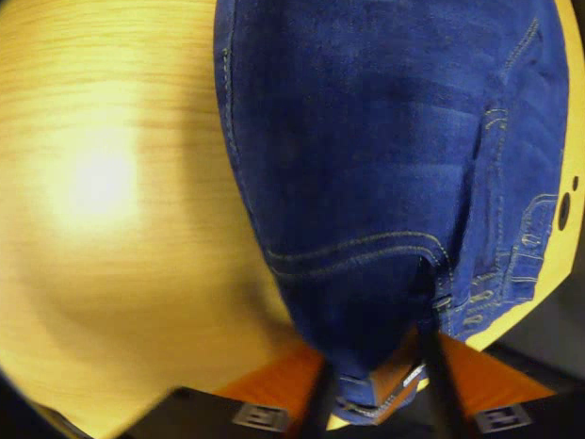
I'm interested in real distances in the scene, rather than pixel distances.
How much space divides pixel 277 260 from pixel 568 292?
22.24 inches

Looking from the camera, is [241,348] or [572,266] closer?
[241,348]

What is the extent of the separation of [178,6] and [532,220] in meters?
0.29

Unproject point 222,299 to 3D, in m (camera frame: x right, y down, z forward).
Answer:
(-0.029, 0.036, 0.116)

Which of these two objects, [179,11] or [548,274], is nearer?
[179,11]

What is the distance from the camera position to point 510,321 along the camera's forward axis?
0.24m

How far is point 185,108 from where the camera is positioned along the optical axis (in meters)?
0.09

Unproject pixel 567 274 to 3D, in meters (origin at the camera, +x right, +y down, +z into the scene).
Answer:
(0.450, 0.122, 0.344)

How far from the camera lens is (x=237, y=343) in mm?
122

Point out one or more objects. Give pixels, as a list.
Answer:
- waist (368, 380)
- jeans (378, 88)

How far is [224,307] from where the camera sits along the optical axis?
4.59 inches

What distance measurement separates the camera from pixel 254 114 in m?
0.08

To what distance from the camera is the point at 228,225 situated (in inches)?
4.35

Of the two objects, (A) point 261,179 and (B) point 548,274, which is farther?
(B) point 548,274

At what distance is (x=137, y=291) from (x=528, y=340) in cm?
70.8

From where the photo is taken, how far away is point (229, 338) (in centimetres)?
12.0

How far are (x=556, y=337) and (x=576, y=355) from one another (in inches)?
2.74

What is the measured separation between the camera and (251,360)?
0.13m
